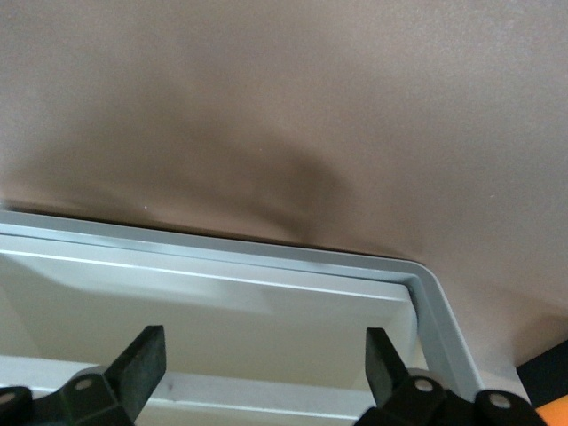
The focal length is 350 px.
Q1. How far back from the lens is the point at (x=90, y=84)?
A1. 0.157m

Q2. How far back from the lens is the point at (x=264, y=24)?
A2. 0.137m

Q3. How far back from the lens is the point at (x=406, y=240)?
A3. 0.205m

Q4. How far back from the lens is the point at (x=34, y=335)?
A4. 0.238m

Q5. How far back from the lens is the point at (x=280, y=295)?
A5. 0.200m

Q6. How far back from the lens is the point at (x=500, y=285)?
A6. 0.223m

